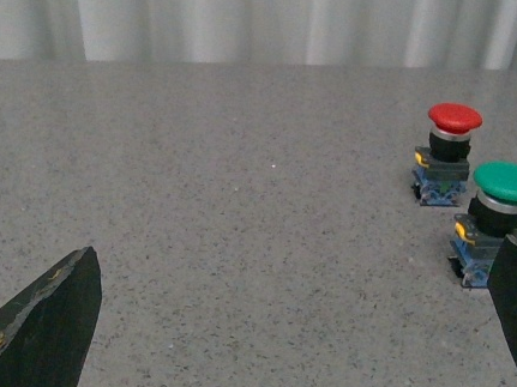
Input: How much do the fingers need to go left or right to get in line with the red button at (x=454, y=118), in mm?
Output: Measured sideways from the fingers, the position of the red button at (x=454, y=118) is 144 mm to the right.
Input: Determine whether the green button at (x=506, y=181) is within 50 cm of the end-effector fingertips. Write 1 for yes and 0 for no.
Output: 1
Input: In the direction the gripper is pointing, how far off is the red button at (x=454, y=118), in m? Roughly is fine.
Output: Looking down the gripper's axis, the fingertips are behind the red button at (x=454, y=118) by 0.24 m.
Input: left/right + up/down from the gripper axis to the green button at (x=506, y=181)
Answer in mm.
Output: To line the gripper up with the green button at (x=506, y=181) in its own frame, it should move 143 mm to the right and 84 mm down.
